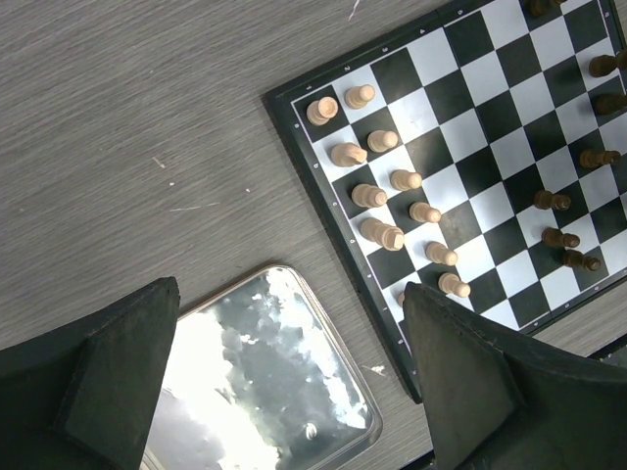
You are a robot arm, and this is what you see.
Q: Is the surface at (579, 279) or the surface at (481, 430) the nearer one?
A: surface at (481, 430)
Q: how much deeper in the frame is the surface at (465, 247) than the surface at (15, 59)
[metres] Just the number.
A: 0.074
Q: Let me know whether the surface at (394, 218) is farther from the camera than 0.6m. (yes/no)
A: no
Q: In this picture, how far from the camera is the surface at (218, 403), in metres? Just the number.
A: 0.339
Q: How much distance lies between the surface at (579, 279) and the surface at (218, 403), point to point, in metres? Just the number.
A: 0.326
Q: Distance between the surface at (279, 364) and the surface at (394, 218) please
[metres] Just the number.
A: 0.149
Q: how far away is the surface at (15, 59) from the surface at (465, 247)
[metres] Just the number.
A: 0.355
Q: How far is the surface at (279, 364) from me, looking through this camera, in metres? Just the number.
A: 0.344
